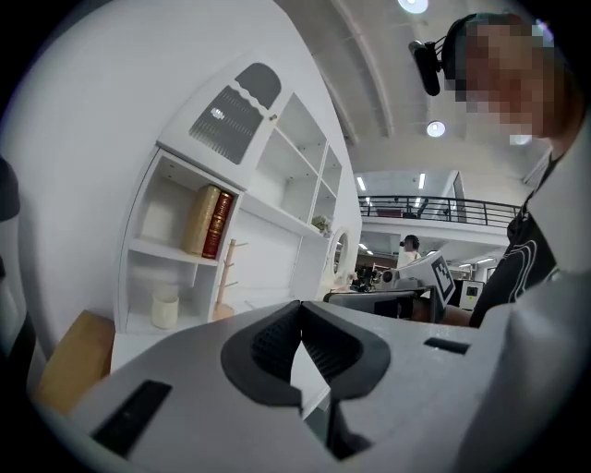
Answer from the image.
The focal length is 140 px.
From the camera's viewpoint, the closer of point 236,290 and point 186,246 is point 186,246.
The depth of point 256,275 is 77.4 centimeters.
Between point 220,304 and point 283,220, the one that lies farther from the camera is point 283,220.
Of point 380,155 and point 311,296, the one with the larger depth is point 380,155.
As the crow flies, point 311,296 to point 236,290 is 50.9 centimeters.
